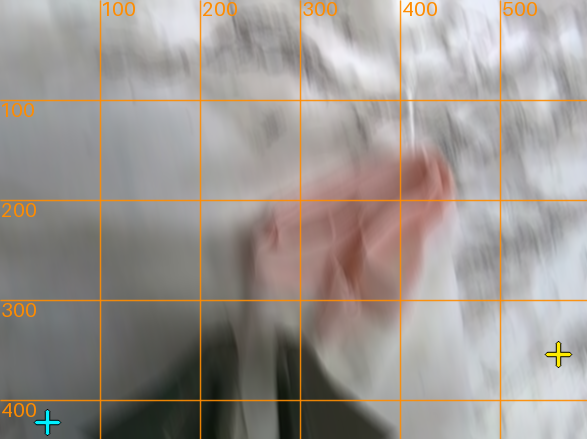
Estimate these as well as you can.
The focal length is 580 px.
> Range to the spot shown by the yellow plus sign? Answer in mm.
315 mm.
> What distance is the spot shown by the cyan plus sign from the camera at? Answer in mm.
126 mm.
